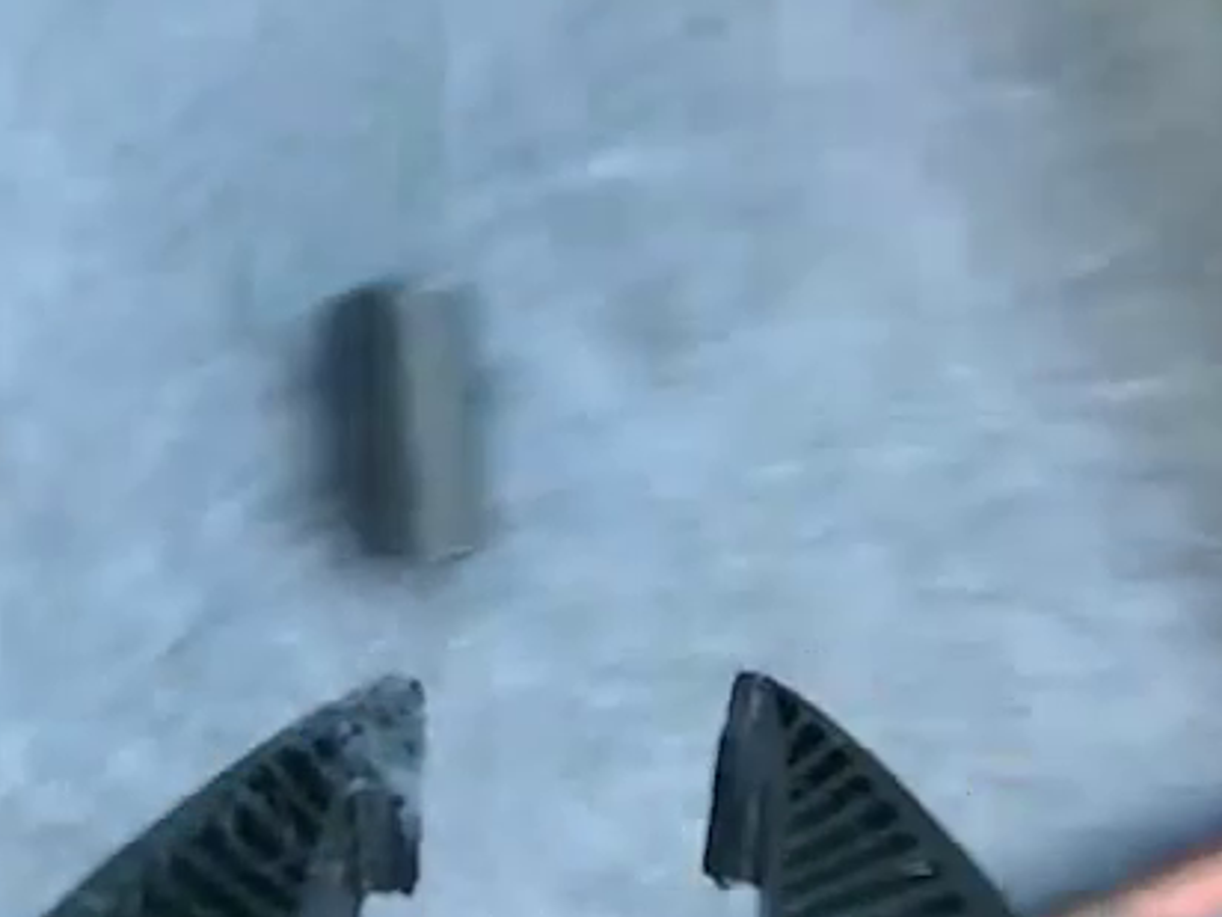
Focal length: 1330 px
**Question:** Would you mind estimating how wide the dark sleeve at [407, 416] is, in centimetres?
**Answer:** Maybe 2.2 centimetres.

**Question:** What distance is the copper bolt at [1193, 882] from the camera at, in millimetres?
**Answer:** Looks like 170 millimetres.

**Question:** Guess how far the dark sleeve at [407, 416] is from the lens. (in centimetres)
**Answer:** 16.0 centimetres from the camera.

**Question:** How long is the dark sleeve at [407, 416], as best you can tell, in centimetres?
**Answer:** close to 3.5 centimetres

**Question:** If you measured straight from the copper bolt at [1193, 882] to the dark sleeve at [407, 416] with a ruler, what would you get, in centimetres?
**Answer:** 11.5 centimetres

